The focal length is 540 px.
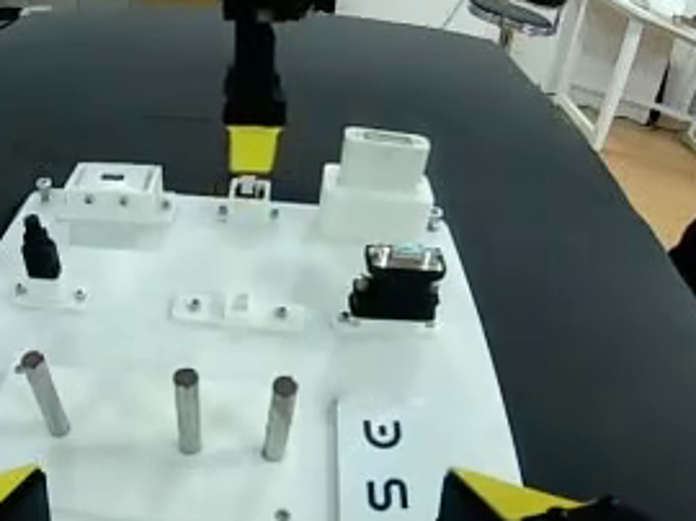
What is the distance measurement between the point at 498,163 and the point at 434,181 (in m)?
0.08

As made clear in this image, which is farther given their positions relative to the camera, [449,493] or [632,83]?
[632,83]

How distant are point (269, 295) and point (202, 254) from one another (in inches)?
1.75

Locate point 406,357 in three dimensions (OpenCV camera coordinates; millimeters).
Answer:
(27, 43, 240)

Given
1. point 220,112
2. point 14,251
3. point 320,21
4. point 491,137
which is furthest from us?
point 320,21

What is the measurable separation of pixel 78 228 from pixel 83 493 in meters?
0.16

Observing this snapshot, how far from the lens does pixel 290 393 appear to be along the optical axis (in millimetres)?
159

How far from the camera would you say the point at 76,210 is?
0.27m

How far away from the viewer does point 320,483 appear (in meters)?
0.18

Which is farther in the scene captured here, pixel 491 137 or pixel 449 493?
pixel 491 137

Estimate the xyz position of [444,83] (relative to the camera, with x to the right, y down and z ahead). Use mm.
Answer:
(110, -190, 564)

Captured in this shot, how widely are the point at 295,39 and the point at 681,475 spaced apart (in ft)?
1.92

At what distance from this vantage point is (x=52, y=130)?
1.201ft

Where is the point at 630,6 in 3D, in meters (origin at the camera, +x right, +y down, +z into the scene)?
(1.287, -1.087, 1.966)

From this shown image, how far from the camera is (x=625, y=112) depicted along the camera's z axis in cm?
302.2

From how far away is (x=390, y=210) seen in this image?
0.946ft

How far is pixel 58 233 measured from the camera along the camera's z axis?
0.26 metres

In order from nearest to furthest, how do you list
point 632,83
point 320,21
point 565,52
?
1. point 320,21
2. point 565,52
3. point 632,83

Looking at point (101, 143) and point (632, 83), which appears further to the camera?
point (632, 83)

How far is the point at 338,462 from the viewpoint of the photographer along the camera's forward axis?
19.1 centimetres

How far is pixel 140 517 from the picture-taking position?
15.6 cm

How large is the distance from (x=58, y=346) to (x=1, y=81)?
382 millimetres

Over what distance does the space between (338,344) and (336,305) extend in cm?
2.5
